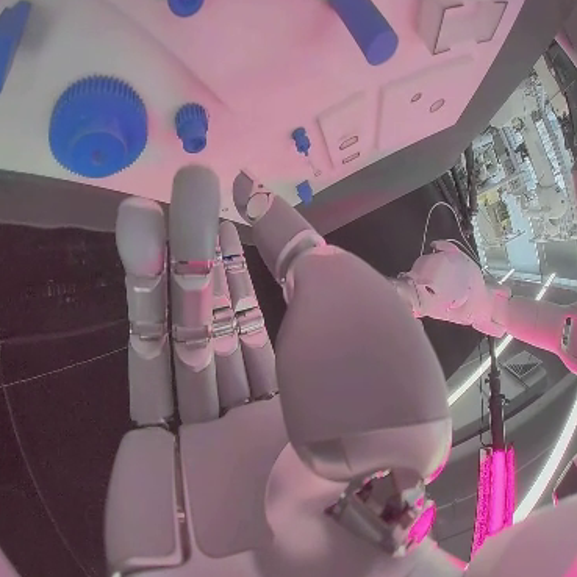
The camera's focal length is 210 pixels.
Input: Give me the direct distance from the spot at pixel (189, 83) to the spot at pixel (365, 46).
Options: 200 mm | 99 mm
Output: 99 mm
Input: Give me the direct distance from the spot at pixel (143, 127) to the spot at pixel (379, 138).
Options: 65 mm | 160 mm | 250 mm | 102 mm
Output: 250 mm
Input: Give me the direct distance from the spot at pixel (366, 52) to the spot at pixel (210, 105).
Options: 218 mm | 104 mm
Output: 104 mm
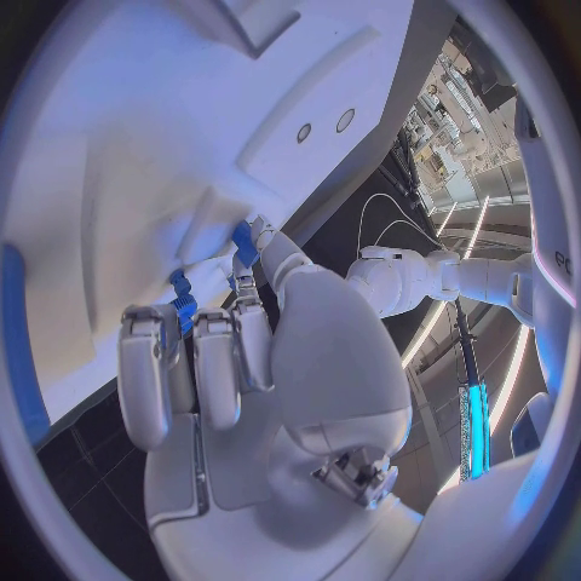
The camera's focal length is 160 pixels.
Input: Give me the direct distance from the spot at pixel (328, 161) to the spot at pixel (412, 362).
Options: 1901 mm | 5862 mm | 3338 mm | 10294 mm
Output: 3338 mm
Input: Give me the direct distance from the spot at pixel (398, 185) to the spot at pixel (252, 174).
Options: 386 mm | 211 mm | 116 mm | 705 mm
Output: 705 mm
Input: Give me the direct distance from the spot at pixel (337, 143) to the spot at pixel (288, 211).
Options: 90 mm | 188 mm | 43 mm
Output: 90 mm
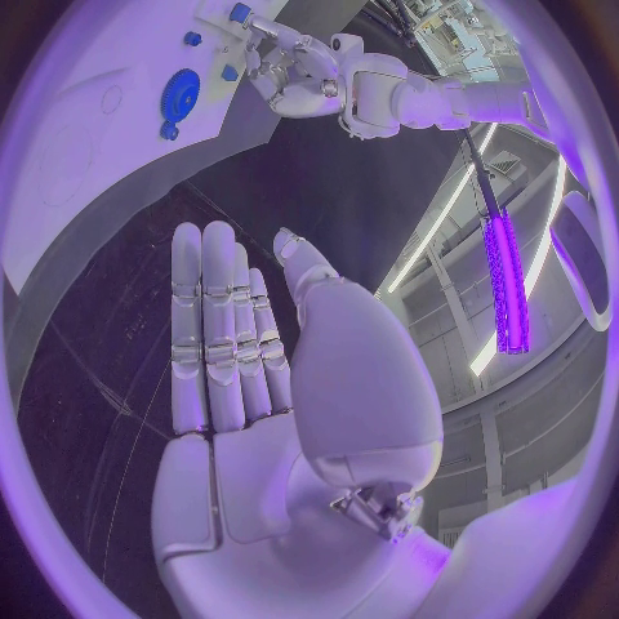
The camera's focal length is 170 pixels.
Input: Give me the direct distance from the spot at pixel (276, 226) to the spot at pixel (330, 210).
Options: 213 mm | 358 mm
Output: 358 mm
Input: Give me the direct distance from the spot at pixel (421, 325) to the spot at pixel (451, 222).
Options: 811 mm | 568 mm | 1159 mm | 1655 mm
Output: 1655 mm
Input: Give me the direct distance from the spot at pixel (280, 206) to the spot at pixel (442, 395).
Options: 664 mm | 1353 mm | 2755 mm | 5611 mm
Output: 2755 mm
